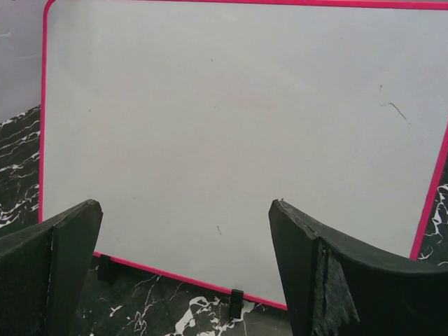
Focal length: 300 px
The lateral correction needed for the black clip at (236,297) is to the right.
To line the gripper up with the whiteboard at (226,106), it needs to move 36 mm to the right.
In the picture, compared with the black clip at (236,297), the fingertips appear higher.
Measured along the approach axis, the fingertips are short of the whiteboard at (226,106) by 155 mm.
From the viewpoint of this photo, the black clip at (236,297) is 320 mm away.
